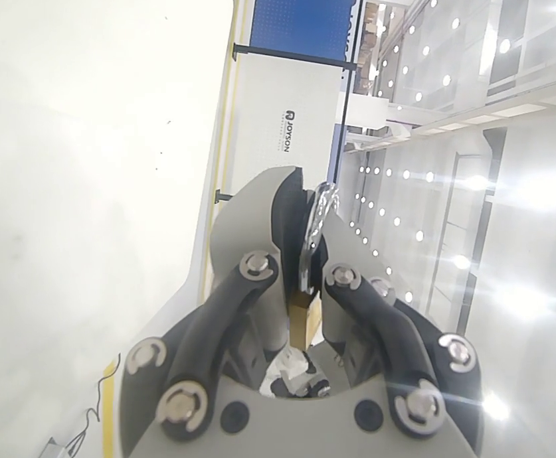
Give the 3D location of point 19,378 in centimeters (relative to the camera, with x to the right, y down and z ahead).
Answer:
(-20.9, 12.1, 27.7)

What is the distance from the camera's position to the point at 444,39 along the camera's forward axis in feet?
15.737

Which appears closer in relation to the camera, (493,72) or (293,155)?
(293,155)

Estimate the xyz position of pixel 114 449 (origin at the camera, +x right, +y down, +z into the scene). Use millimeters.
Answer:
(-943, 1271, 1975)

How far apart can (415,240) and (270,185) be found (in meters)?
6.495

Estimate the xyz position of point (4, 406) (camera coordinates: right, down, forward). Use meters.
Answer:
(-0.213, 0.139, 0.265)

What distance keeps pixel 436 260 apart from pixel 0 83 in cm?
608.2

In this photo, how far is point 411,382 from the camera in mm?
65

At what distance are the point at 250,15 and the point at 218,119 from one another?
3.283 ft

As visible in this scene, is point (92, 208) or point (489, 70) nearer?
point (92, 208)

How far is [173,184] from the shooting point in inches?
20.65

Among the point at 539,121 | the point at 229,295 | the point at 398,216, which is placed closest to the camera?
the point at 229,295

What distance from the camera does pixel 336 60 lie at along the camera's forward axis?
9.103ft

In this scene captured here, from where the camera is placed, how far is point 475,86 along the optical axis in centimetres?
430.3

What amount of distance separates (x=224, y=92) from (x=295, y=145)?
82.6 centimetres

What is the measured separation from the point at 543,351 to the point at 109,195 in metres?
5.117

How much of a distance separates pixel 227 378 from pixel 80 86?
0.289m

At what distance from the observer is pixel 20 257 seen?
0.818ft

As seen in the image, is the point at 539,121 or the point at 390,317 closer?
the point at 390,317

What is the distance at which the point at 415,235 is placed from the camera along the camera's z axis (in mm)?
6025

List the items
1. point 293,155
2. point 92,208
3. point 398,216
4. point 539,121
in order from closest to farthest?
point 92,208 → point 293,155 → point 539,121 → point 398,216

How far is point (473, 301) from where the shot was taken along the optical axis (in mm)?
4726

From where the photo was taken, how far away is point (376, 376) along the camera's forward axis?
7.2cm
